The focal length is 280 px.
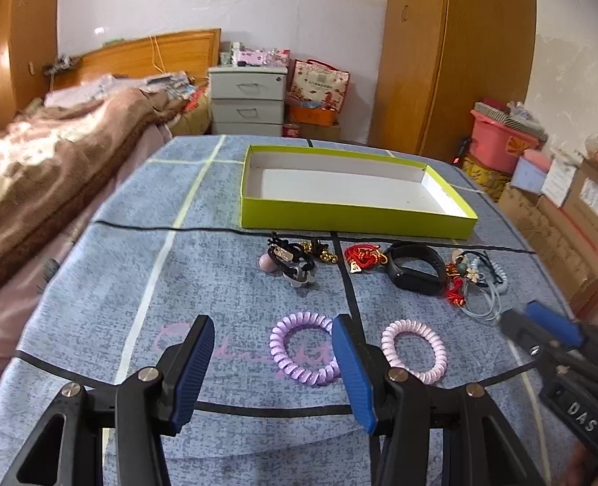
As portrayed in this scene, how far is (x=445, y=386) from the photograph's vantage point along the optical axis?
0.154 meters

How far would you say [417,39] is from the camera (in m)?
0.950

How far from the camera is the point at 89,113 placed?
920mm

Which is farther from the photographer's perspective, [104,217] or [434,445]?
[104,217]

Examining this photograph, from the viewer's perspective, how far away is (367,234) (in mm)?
279

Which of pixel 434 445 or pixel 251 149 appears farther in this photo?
pixel 251 149

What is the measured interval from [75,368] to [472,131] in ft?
4.656

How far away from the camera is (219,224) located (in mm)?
260

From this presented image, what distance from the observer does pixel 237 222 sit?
0.876 ft

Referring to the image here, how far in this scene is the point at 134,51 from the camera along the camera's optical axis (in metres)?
1.267

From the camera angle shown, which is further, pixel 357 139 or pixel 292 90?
pixel 357 139

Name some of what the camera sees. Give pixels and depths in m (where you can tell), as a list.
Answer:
- brown blanket (7, 192)
- pink bin (500, 139)
- shallow lime-green box (348, 219): 0.265 m
- purple coil ring (305, 349)
- red knot charm (361, 255): 0.232 m
- pink coil ring (415, 351)

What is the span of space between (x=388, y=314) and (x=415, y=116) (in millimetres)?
1200

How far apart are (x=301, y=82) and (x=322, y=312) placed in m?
1.639

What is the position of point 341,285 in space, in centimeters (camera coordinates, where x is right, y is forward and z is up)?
(3.5, 22.0, -3.4)

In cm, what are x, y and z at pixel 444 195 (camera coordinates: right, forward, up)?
(21.0, 35.3, 6.9)

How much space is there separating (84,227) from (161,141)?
1.481 ft

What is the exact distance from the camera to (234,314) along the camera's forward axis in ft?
0.612
